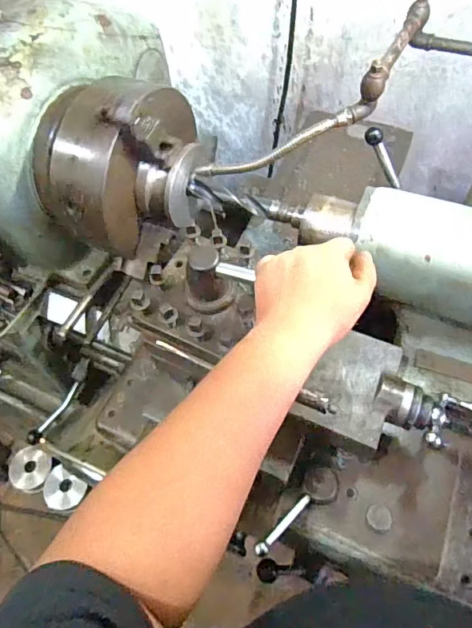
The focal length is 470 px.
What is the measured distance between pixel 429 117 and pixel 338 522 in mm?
944

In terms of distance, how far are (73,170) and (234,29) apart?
0.768 metres

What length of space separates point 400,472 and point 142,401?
37.4 cm

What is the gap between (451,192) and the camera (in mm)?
1234

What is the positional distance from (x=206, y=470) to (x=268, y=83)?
44.15 inches

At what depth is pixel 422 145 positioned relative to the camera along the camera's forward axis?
1168 mm

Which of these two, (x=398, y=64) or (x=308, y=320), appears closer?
(x=308, y=320)

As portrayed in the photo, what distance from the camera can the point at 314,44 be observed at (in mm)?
1058

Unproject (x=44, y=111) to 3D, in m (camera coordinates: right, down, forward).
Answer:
(-0.272, -0.289, 0.637)

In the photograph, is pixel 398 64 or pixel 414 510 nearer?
pixel 414 510

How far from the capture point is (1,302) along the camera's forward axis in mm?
840

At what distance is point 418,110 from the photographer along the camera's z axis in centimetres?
110.2

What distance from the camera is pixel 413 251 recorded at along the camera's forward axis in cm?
55.0

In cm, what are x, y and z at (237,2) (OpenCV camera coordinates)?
(0.3, -74.8, 105.8)

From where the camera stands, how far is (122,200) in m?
0.643

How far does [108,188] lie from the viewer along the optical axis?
0.606 m

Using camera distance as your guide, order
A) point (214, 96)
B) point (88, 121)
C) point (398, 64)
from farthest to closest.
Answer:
point (214, 96)
point (398, 64)
point (88, 121)

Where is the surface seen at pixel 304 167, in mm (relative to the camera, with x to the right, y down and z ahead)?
(126, -274, 851)

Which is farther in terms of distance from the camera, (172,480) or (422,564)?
(422,564)

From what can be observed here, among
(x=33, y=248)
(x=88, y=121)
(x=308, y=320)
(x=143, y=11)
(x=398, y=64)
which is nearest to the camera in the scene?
(x=308, y=320)

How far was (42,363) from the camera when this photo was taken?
3.102ft

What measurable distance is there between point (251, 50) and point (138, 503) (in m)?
1.137

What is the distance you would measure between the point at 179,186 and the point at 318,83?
68.9cm
